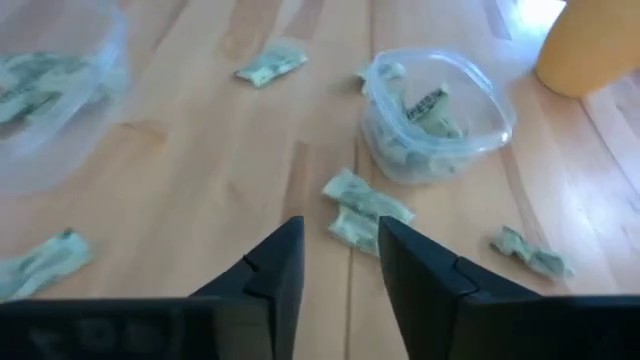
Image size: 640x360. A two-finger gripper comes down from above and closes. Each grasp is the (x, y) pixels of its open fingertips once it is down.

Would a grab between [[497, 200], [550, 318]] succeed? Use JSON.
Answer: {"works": false, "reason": "blocked"}

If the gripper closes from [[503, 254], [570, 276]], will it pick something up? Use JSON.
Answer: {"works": false, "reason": "slips"}

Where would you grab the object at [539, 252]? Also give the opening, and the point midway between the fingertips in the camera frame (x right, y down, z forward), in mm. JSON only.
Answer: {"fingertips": [[516, 278], [533, 236]], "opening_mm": 37, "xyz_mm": [131, 49, 204]}

